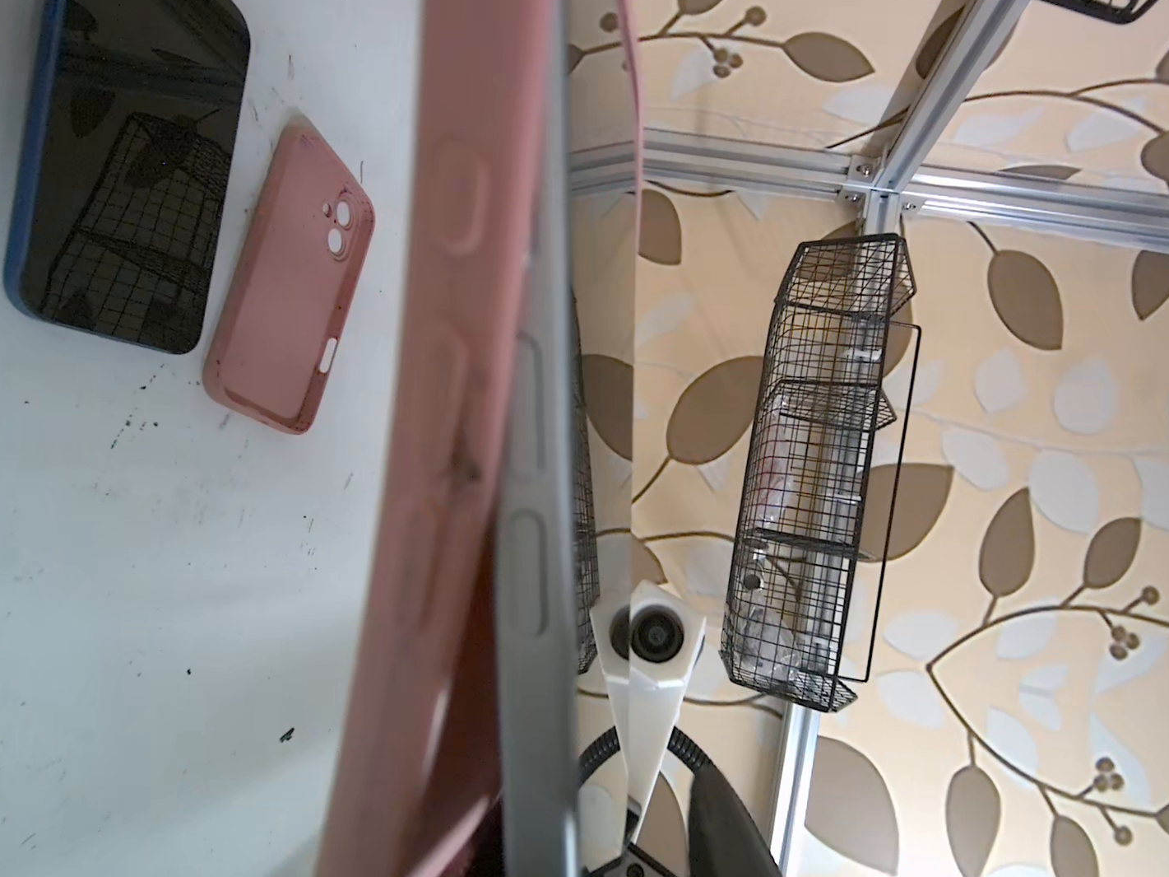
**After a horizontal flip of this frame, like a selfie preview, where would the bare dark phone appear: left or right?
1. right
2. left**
1

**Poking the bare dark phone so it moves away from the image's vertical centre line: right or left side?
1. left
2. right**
2

